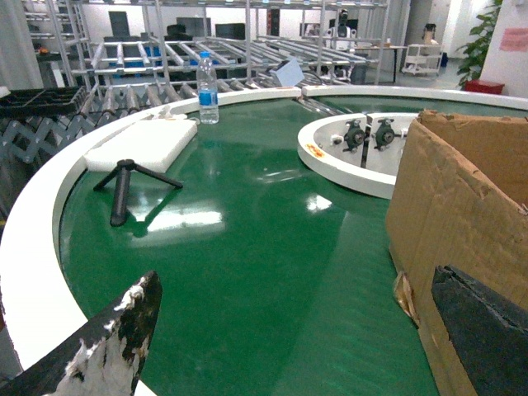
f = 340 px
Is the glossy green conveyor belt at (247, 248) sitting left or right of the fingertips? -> left
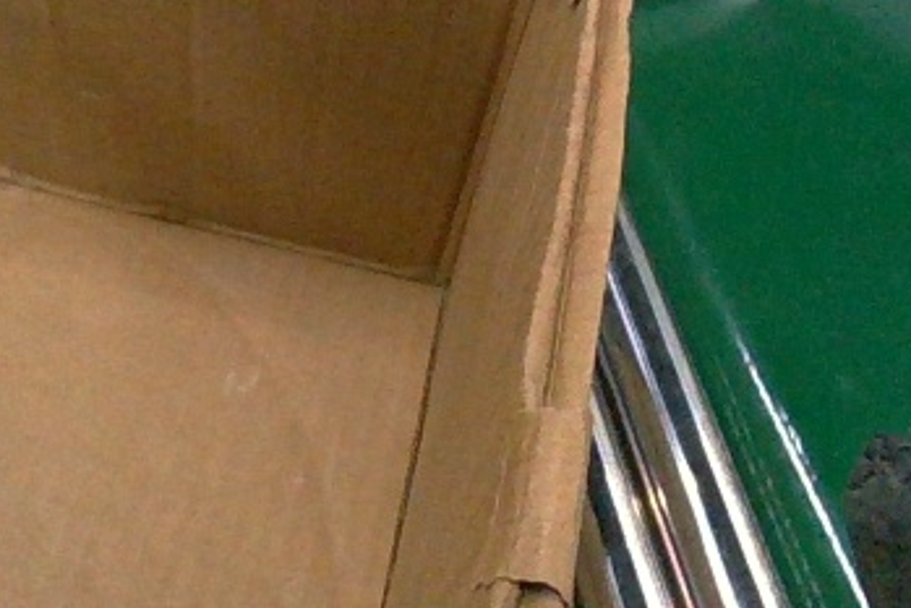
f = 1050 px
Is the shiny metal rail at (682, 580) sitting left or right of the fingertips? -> right
